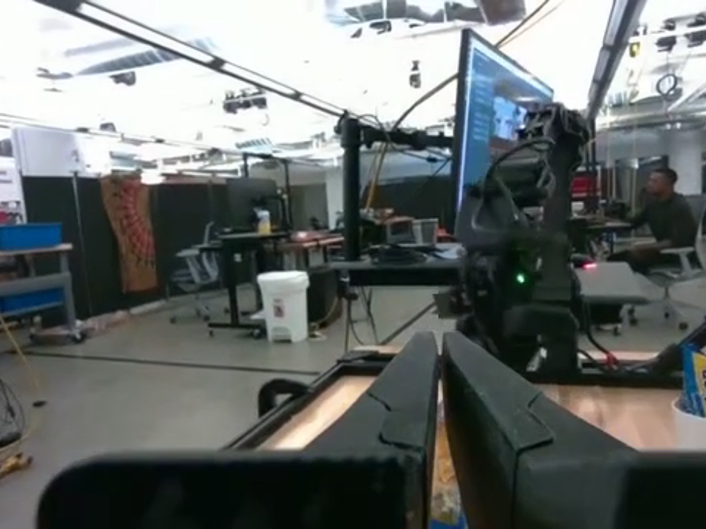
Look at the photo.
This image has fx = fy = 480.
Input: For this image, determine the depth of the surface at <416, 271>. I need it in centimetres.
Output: 119.8 centimetres
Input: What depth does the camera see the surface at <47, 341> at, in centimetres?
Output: 507.9 centimetres
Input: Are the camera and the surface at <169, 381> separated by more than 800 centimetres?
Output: nope
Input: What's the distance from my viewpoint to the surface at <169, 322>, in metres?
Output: 5.491 metres
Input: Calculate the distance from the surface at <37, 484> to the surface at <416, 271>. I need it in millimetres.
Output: 2251 millimetres
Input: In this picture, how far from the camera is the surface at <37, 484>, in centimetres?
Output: 235.3 centimetres
